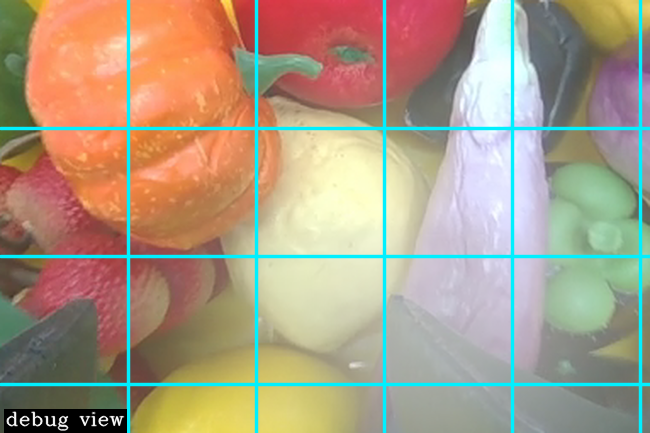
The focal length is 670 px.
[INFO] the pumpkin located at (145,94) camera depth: 159 millimeters
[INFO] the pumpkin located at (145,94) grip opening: 77 millimeters
